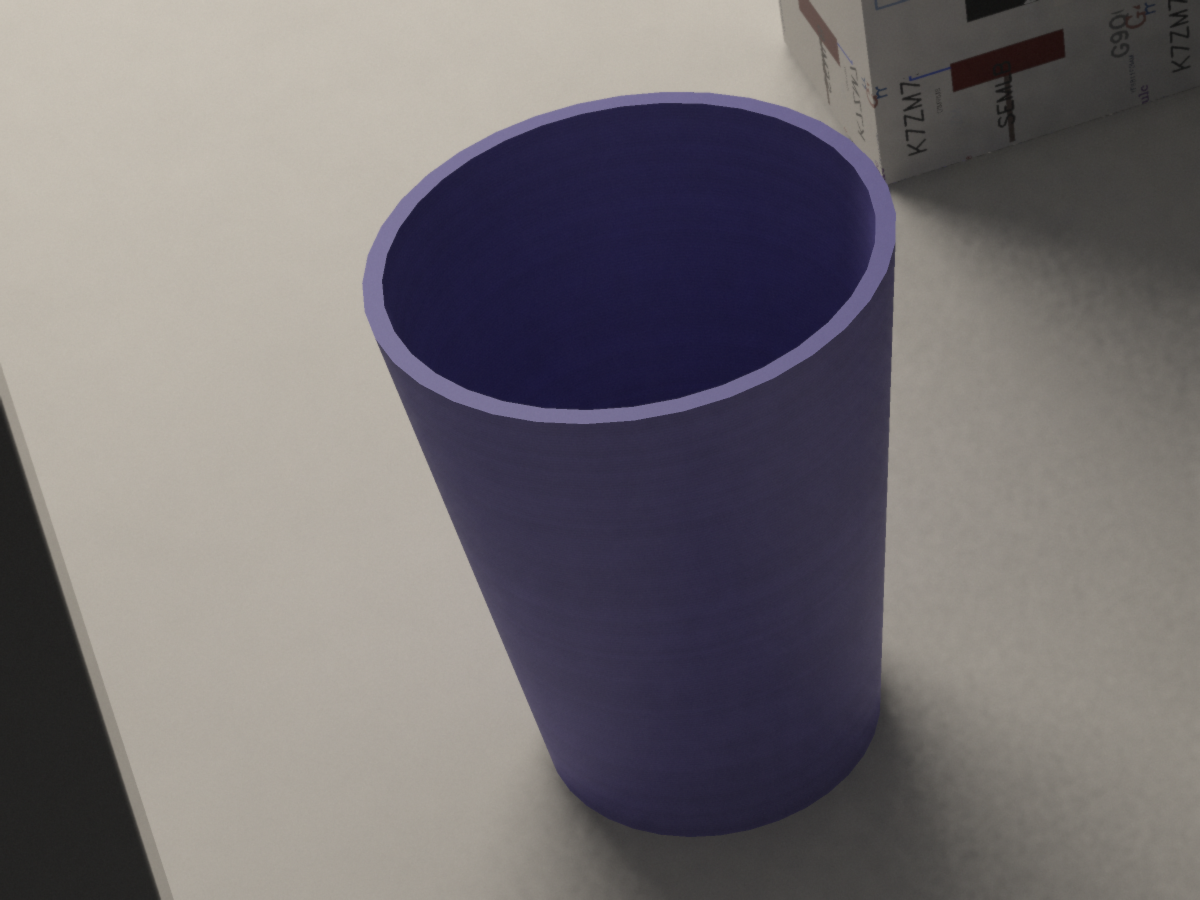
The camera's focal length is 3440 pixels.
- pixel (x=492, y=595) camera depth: 530 millimeters
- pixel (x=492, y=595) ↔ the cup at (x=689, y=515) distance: 48 millimeters
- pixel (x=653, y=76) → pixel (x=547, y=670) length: 217 millimeters
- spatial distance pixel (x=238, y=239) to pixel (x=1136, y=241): 181 millimeters
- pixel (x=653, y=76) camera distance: 718 millimeters
